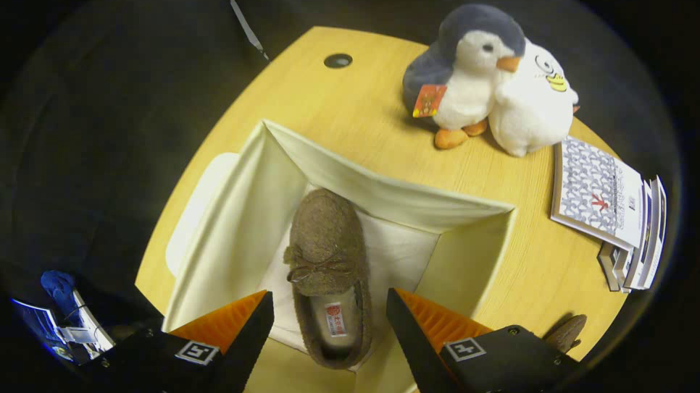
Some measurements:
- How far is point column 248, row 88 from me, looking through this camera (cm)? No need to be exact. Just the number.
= 42
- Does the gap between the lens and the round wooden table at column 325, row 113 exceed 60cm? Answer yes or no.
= no
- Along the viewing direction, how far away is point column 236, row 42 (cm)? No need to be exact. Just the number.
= 58
